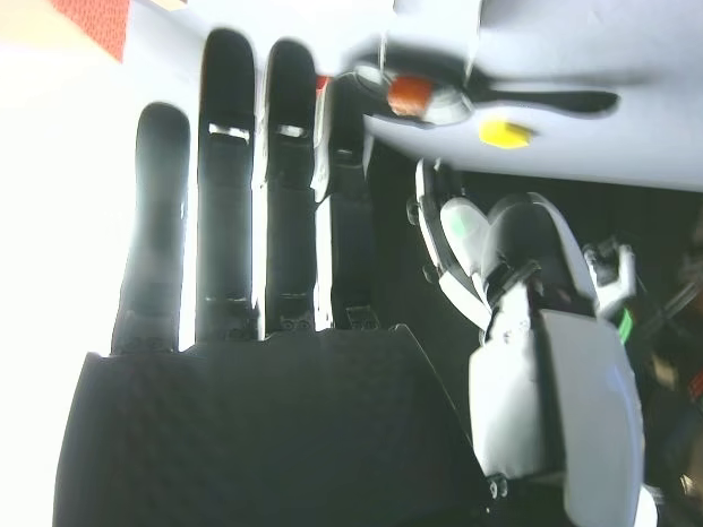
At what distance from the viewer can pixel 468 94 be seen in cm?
37.6

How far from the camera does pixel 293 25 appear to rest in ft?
1.155

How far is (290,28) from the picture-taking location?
0.358 meters

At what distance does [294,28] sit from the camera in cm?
35.5
